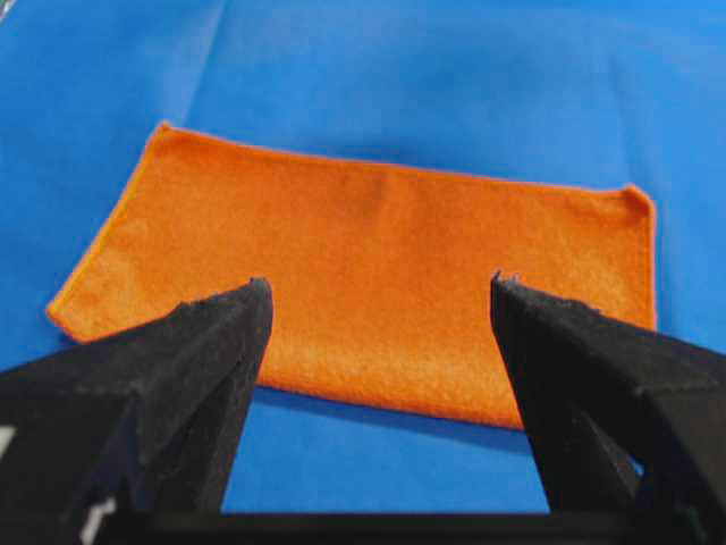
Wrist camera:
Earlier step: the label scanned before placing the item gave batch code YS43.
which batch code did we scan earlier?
The batch code scanned earlier was YS43.
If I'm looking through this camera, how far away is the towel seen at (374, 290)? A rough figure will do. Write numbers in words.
Thirty-eight centimetres
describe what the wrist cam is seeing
An orange cloth is lying on a blue fabric-like surface. Two gripper fingers reach in from the lower left and lower right, partly covering the cloth's near side. Nothing else is on the surface in view.
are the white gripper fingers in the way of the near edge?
The gripper fingers are black or dark grey, not white, and they do cover parts of the near edge.
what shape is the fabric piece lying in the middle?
Roughly rectangular
